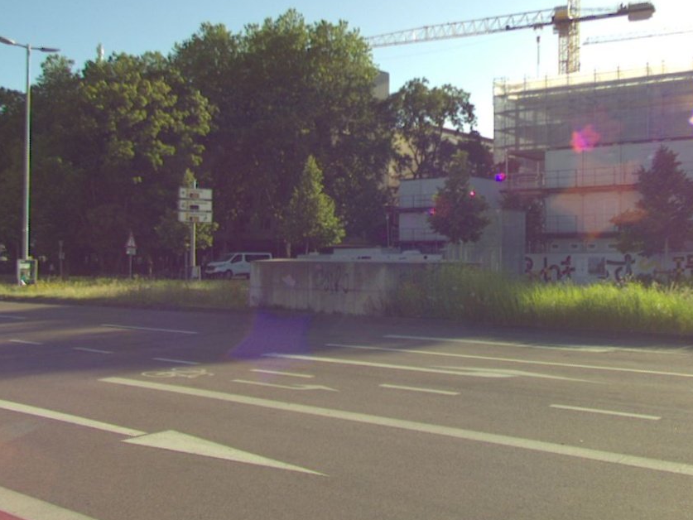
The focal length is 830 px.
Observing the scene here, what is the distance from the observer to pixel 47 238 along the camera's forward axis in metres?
66.1

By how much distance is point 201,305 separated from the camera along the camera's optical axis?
20732 millimetres

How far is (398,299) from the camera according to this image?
16.5 metres

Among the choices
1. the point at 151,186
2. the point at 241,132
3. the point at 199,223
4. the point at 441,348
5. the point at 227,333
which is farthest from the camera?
the point at 241,132

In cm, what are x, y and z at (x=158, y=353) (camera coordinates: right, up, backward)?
(-277, -133, -1219)

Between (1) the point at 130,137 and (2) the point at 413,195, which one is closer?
(1) the point at 130,137

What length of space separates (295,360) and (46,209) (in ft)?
175

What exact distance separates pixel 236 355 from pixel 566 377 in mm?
4714

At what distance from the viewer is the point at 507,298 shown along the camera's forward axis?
48.4 feet

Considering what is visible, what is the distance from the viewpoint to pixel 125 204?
63332mm

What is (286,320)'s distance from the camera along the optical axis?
17.5 metres

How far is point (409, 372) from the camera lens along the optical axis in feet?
32.6

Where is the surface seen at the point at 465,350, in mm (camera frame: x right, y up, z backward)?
(1714, -1262, -11922)

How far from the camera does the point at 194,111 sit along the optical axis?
67.7m

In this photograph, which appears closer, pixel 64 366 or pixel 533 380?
pixel 533 380

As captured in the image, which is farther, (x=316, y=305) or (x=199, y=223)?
(x=199, y=223)

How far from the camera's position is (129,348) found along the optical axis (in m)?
13.0

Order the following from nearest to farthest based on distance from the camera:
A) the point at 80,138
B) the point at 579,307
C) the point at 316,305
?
the point at 579,307 < the point at 316,305 < the point at 80,138

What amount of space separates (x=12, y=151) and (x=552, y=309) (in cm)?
6237

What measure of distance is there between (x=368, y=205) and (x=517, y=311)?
62.4m

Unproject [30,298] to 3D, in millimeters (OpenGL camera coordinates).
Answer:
(-9507, -1114, -24788)

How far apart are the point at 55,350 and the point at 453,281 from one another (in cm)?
734

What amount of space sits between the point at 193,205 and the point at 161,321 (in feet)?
78.6
